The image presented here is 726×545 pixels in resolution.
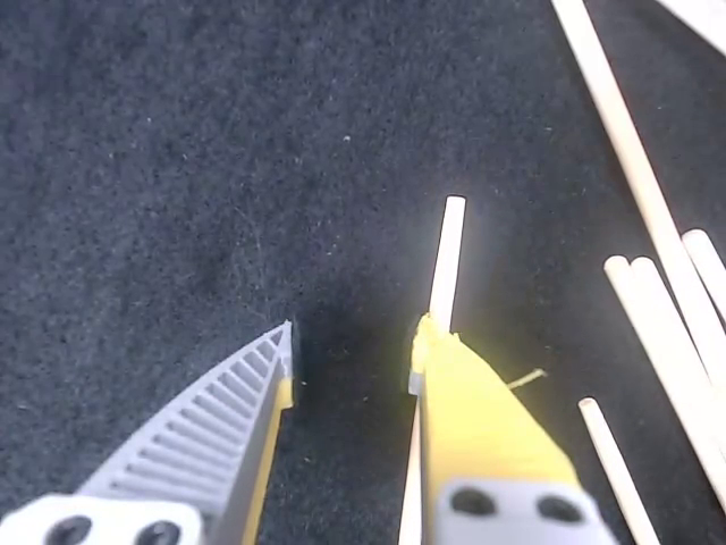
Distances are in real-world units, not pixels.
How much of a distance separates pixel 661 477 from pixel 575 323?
0.047 m

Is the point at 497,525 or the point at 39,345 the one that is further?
the point at 39,345

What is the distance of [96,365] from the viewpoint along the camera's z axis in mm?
116

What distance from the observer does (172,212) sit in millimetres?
117

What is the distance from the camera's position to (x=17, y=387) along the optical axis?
0.115m

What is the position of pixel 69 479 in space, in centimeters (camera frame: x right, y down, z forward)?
(-6.3, 4.8, 11.6)

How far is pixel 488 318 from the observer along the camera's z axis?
12.5 cm

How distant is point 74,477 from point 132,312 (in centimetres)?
3.9

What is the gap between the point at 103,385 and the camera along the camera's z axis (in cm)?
11.6

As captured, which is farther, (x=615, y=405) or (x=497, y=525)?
(x=615, y=405)

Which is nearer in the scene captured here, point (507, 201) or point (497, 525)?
point (497, 525)

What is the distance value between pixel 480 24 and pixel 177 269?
0.296ft

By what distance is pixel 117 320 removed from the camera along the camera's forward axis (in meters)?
0.116

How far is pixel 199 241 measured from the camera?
0.117 metres

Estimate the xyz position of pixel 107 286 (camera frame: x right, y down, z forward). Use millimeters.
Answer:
(-54, 5, 116)

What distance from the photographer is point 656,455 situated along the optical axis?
0.131m

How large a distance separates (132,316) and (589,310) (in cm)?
10.8

